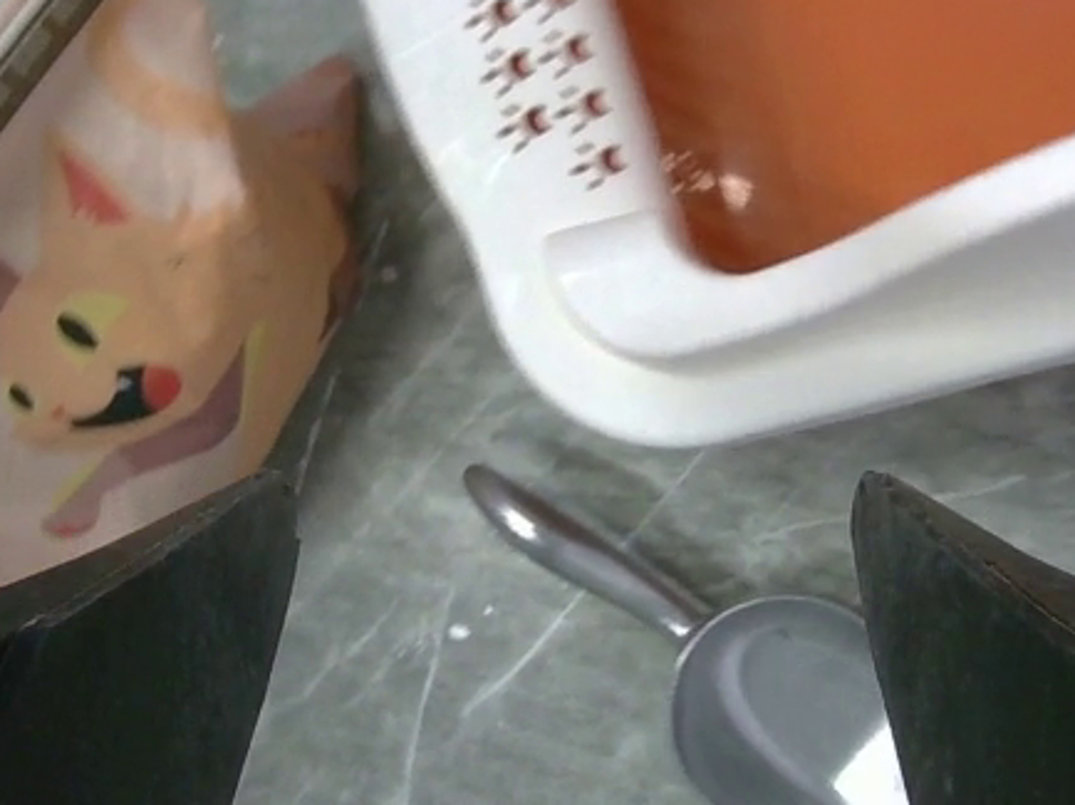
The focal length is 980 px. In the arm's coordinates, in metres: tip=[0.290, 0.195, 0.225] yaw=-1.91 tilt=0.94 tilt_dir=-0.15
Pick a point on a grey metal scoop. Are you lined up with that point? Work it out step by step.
Grey metal scoop: at (776, 709)
Spot straight below the gripper: (690, 456)
Gap right in the picture ≈ 0.011 m
Gap up in the picture ≈ -0.096 m
Picture right, in the arm's axes = (cos(yaw), sin(yaw)) = (cos(-1.91), sin(-1.91)) = (-0.333, -0.943)
Picture up, in the arm's axes = (-sin(yaw), cos(yaw)) = (0.943, -0.333)
Move = gap right · picture right + gap up · picture up = 0.011 · (-0.333, -0.943) + (-0.096) · (0.943, -0.333) = (-0.094, 0.022) m
Goal = tip + move = (0.290, 0.195) + (-0.094, 0.022) = (0.196, 0.217) m
Length of the move = √((-0.094)² + 0.022²) = 0.097 m
Lined up (within 0.02 m)? 0.097 ≥ 0.02, so no
